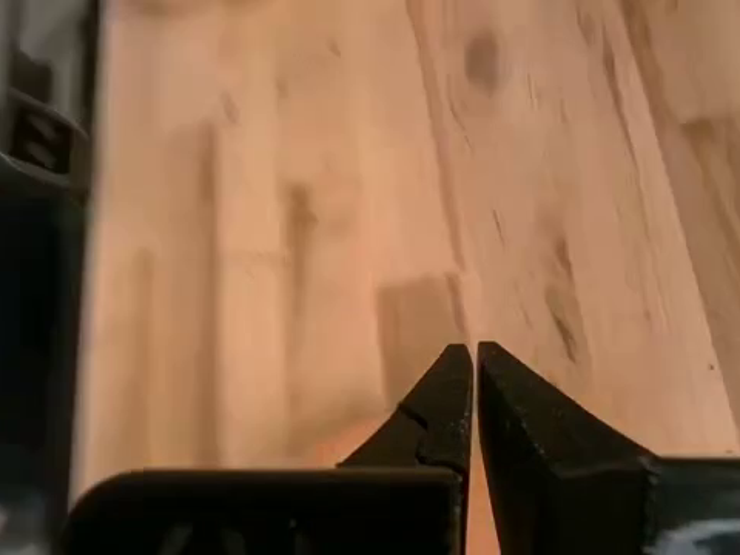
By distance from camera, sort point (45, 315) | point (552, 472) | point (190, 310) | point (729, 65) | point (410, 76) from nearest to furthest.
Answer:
point (552, 472) < point (729, 65) < point (410, 76) < point (190, 310) < point (45, 315)

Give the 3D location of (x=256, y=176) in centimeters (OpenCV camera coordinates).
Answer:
(-6.3, -5.7, 29.2)

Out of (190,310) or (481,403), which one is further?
(190,310)

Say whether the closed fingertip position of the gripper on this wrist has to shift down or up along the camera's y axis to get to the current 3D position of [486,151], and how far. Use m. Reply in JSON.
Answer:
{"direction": "up", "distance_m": 0.078}

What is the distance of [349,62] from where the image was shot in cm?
27.9

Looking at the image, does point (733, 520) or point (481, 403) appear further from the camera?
point (481, 403)

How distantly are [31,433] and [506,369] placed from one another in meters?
0.330

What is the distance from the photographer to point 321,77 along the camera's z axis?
0.286m

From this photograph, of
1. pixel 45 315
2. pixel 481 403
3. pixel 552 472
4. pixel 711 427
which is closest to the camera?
pixel 552 472

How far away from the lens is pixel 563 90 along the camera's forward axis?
223 millimetres

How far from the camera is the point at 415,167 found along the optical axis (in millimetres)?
249

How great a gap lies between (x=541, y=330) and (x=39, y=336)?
0.307 metres

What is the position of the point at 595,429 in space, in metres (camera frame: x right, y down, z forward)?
(0.031, 0.021, 0.065)

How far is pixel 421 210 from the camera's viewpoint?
0.795 ft

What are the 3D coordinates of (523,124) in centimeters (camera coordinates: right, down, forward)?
(7.2, -7.2, 22.8)

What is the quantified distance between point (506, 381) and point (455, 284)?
0.479 ft

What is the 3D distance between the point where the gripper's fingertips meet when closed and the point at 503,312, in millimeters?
113

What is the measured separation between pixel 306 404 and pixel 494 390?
180 millimetres

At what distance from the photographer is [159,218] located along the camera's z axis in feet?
1.033

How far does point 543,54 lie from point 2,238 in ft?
1.207

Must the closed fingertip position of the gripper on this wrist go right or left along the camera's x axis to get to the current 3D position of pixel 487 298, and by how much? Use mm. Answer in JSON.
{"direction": "right", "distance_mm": 30}

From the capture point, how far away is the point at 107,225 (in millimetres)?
332

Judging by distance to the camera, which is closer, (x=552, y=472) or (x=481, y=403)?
(x=552, y=472)

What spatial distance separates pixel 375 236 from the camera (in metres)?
0.250

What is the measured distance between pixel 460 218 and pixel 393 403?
9.0 cm

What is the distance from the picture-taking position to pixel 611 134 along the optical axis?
209mm

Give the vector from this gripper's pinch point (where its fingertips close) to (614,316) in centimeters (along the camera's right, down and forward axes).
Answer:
(7.7, -0.3, 8.7)
